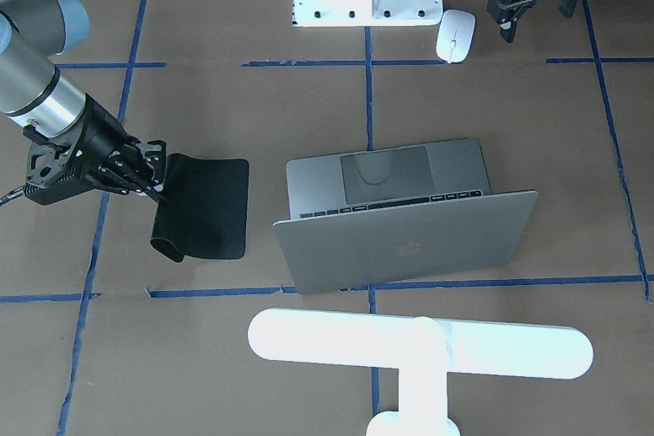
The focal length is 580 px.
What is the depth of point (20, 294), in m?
0.809
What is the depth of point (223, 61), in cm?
98.5
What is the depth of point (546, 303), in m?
0.840
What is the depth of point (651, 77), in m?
1.014
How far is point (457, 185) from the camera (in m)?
0.893
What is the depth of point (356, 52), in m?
1.008
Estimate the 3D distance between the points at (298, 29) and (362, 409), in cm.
64.8
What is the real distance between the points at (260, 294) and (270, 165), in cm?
21.0
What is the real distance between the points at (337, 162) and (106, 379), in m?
0.437
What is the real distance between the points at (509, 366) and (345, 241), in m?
0.293
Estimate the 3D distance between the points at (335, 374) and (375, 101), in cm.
44.3
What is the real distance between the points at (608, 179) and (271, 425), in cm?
61.8
